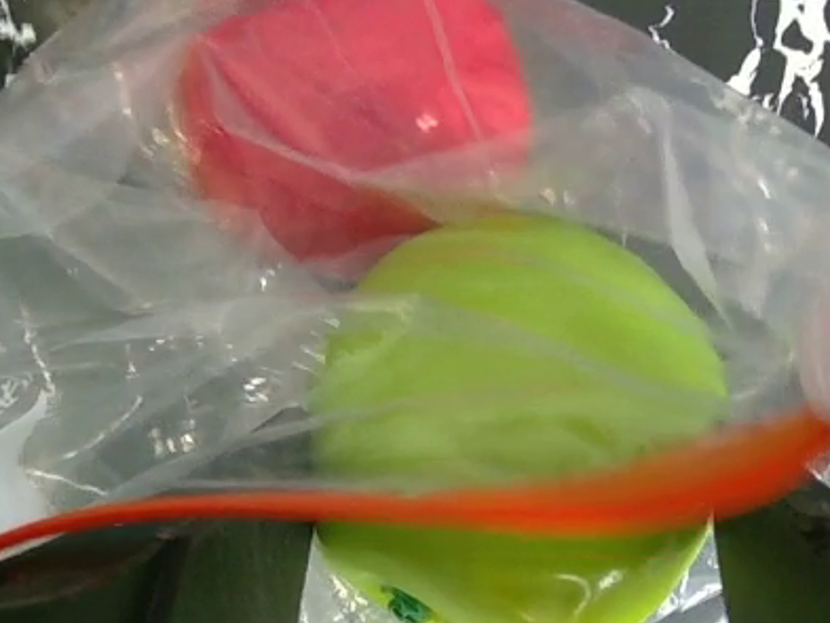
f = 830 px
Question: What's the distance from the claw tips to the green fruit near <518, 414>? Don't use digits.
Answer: Three centimetres

